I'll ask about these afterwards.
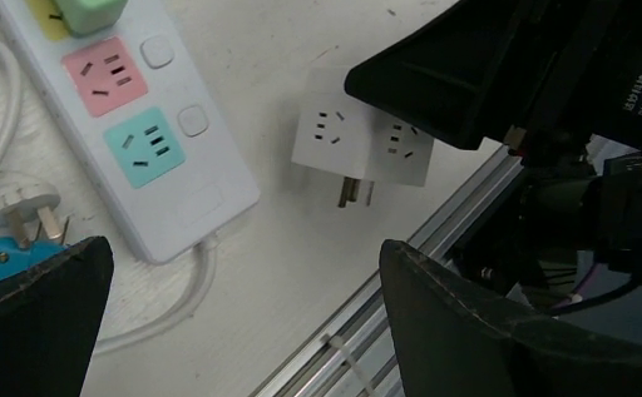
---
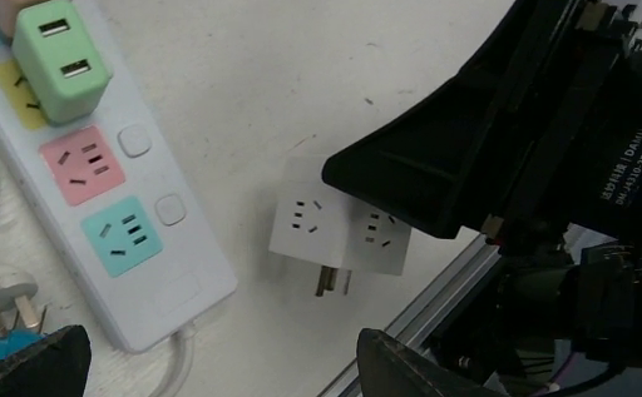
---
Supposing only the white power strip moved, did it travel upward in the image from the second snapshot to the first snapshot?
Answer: yes
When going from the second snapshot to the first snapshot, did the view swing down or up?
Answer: down
